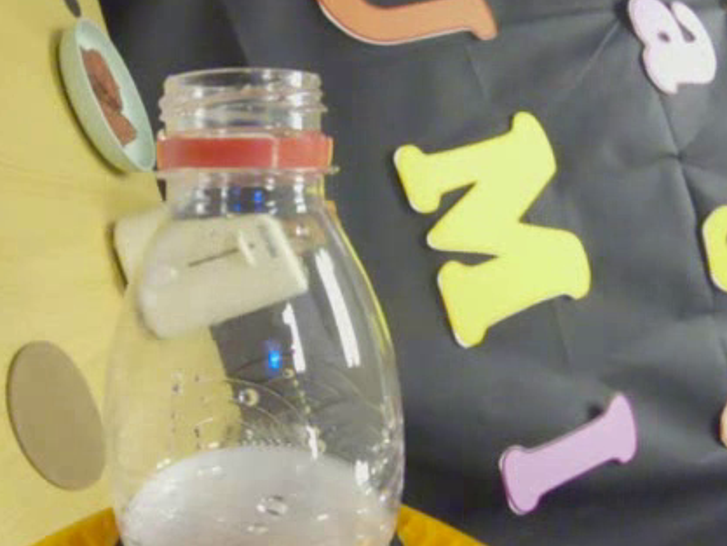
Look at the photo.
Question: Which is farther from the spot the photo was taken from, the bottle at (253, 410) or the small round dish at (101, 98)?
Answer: The small round dish

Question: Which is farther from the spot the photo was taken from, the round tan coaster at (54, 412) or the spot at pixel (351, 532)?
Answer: The round tan coaster at (54, 412)

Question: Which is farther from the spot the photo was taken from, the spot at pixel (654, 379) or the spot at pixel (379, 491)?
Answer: The spot at pixel (654, 379)

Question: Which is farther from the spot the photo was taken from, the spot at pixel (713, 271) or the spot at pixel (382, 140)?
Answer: The spot at pixel (713, 271)

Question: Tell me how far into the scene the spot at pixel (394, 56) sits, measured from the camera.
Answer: 883 mm

